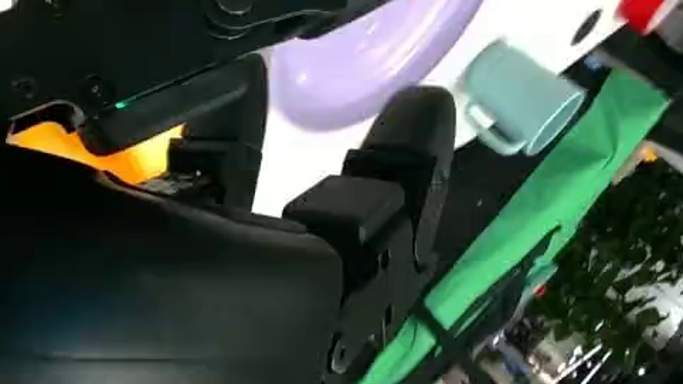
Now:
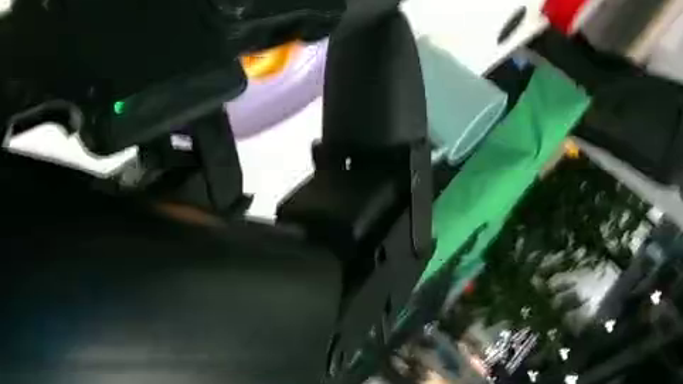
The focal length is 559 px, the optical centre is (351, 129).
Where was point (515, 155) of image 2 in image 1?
[589, 157]
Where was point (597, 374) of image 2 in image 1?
out of view
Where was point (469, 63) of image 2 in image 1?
[546, 62]
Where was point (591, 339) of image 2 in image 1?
[672, 359]
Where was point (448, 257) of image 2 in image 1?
[520, 258]
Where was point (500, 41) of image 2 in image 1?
[575, 43]
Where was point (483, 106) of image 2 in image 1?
[562, 102]
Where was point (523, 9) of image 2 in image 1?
[599, 11]
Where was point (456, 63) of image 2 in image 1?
[533, 62]
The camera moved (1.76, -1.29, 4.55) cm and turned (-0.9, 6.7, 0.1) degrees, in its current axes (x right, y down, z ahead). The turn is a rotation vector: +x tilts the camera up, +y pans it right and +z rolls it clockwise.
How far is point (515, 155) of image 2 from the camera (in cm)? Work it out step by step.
Same point in image 1: (589, 157)
Lens distortion: small
Corrected for the turn = (589, 157) rotated by (0.9, -6.7, -0.1) degrees = (515, 147)
Shift in y = 147 - 155 = -8 px, too small to triangulate
Estimated depth ~ 109.2 cm
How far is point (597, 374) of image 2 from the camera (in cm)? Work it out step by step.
Same point in image 1: out of view, so can't triangulate
Estimated depth ~ 522.9 cm
